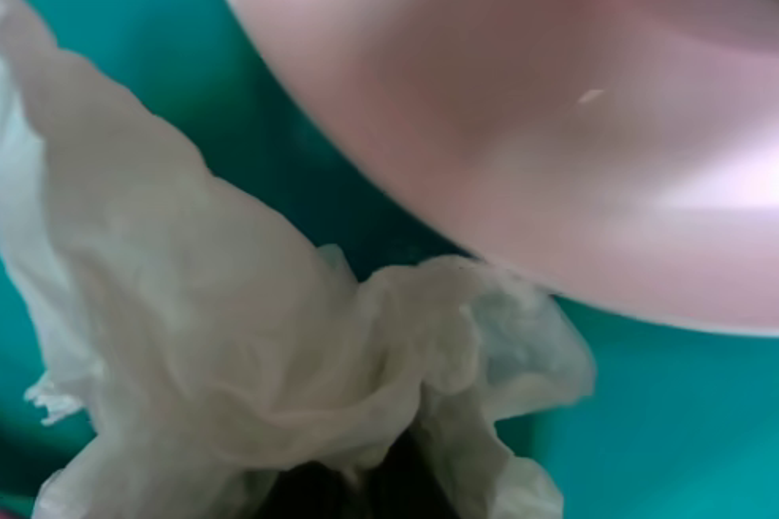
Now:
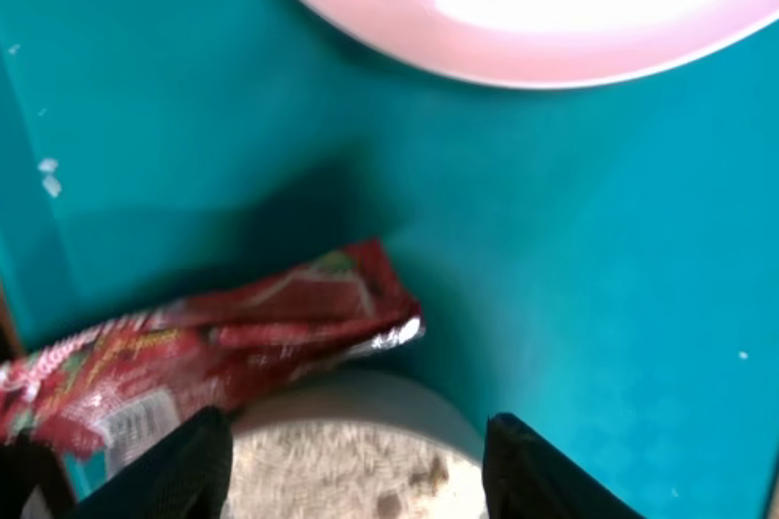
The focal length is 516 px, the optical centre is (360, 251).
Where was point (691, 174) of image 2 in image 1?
out of view
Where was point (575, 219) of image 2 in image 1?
[605, 470]
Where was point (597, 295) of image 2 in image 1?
out of view
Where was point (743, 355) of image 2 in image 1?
out of view
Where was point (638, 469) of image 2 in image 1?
out of view
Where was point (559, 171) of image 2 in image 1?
[599, 402]
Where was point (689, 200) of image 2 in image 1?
[771, 484]
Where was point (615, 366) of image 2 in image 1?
out of view
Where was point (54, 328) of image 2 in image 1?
out of view
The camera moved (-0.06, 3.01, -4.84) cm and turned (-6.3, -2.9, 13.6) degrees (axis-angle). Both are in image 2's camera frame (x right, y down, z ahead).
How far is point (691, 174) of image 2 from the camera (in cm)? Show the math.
Same point in image 1: out of view, so can't triangulate
Depth by eye: about 15.0 cm
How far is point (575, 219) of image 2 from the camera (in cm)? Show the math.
Same point in image 1: (605, 470)
Lens distortion: small
Corrected for the turn = (605, 470) rotated by (6.3, 2.9, -13.6) degrees = (667, 346)
Shift in y = 346 - 219 = 127 px
Pixels from centre = 346 - 251 = 95 px
Depth = (focal length * move down - pixels from centre * move ahead) / shift = (516 * 3.01 - 95 * (-4.84)) / 127 = (1553.16 - (-459.8)) / 127 = 2012.96 / 127 = 15.9 cm
